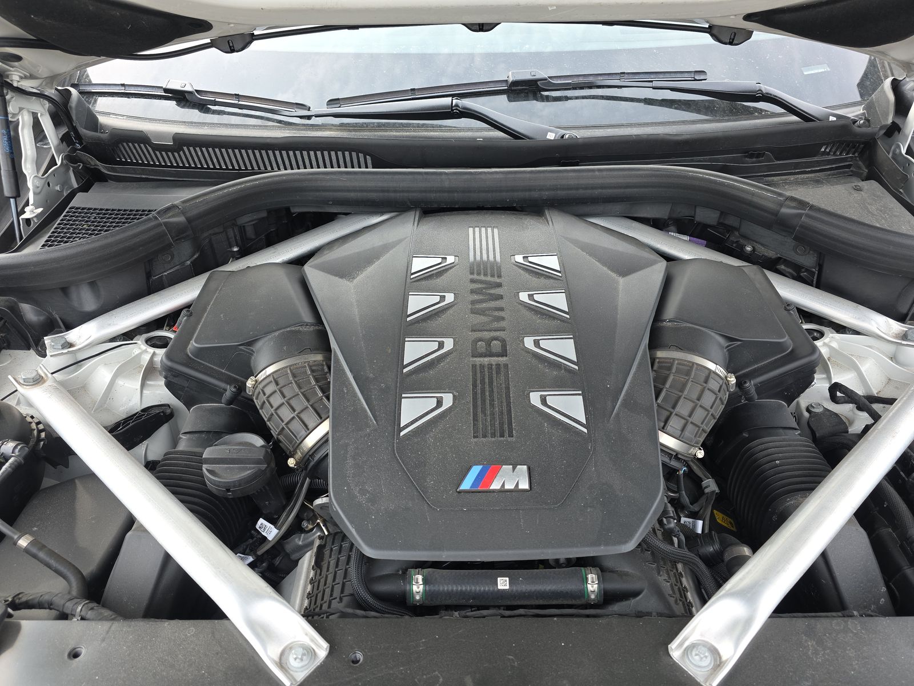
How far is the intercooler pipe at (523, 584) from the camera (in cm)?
64.0
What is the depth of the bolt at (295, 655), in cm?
58.0
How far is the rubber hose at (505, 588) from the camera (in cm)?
64.0
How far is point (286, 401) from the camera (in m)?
0.71
